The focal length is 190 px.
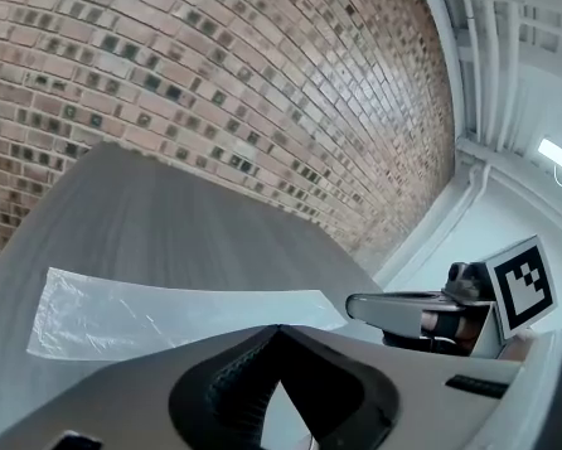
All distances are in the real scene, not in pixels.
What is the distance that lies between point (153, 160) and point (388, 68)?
118.2 cm

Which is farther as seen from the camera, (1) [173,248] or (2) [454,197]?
(2) [454,197]

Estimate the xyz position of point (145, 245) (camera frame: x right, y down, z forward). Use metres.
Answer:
(-0.241, 0.035, 0.296)

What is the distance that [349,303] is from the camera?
0.618 feet

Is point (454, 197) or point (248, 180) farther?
point (454, 197)

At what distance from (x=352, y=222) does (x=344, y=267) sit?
2.393ft

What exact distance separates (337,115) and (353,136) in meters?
0.184

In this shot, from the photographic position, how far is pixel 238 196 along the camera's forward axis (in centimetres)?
78.2

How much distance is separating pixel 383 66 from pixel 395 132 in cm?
46.7

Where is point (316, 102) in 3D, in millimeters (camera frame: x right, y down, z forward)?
(154, -528, 731)

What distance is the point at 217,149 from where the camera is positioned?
665 mm

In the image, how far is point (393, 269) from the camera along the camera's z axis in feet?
8.450

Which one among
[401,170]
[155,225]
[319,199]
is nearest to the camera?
[155,225]

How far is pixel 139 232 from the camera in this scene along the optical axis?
1.005 ft

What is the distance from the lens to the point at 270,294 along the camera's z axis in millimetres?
406

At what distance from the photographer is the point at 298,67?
0.600m

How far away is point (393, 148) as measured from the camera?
1169 mm

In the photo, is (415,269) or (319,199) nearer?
(319,199)

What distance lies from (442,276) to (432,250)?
1.275ft

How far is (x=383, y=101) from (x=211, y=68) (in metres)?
0.910

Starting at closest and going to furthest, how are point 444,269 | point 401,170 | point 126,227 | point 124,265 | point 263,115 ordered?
point 124,265 → point 126,227 → point 263,115 → point 401,170 → point 444,269

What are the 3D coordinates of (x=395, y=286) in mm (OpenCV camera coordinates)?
(1676, 908, 2469)

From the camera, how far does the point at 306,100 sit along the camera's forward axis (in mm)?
704
